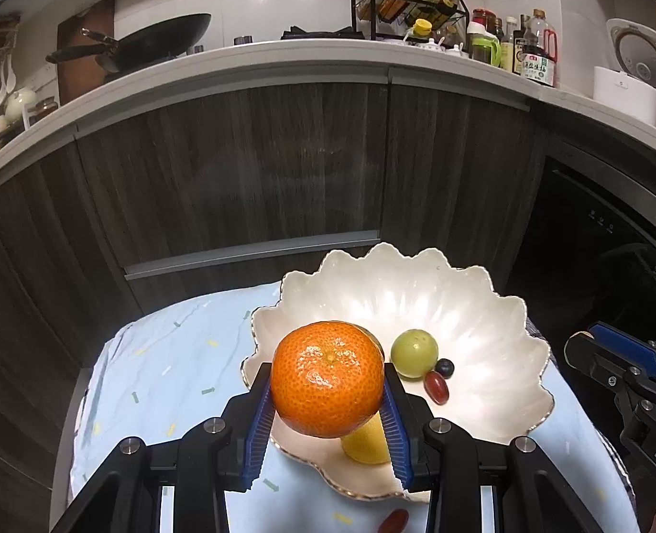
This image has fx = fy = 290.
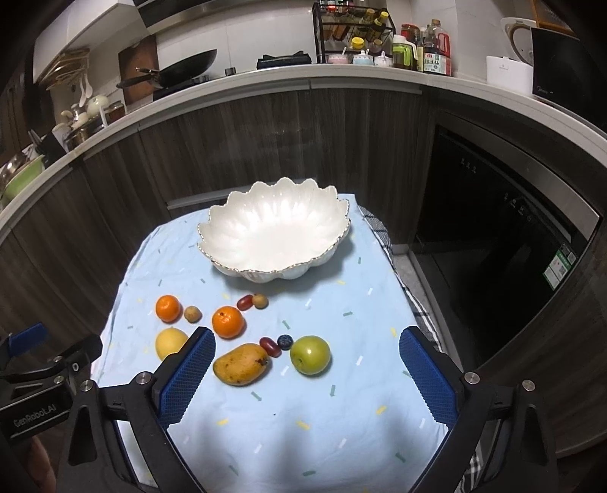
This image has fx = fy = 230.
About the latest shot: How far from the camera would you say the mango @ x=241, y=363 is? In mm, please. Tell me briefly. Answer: Somewhere near 252 mm.
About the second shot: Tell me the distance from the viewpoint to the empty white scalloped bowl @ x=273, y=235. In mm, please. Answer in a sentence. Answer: I'd say 471 mm.
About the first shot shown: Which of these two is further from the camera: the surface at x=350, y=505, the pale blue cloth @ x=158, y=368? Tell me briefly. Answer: The pale blue cloth @ x=158, y=368.
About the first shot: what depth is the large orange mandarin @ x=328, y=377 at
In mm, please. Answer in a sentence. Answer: The depth is 90 mm.
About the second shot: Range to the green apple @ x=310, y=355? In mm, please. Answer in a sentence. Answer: It's roughly 249 mm from the lens.
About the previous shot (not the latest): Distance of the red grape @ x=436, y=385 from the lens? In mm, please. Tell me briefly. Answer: Somewhere near 244 mm.
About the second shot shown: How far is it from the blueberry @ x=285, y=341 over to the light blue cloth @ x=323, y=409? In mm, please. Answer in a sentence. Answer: It comes to 103 mm.
